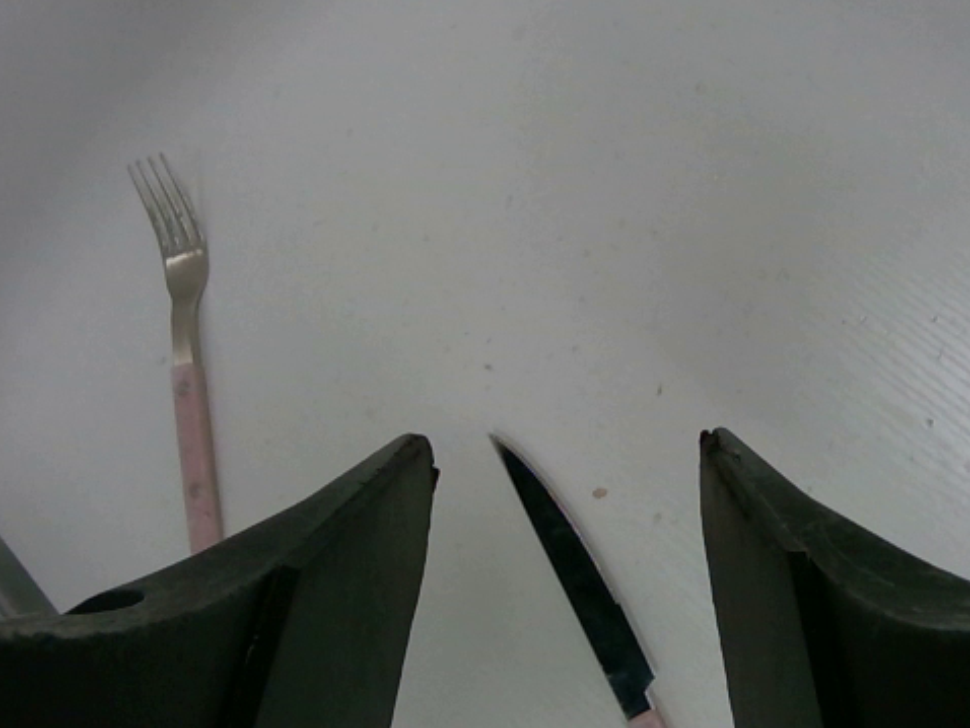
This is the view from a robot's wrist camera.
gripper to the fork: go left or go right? Left
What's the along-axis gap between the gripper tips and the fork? 0.21 metres
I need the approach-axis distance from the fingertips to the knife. 0.03 metres
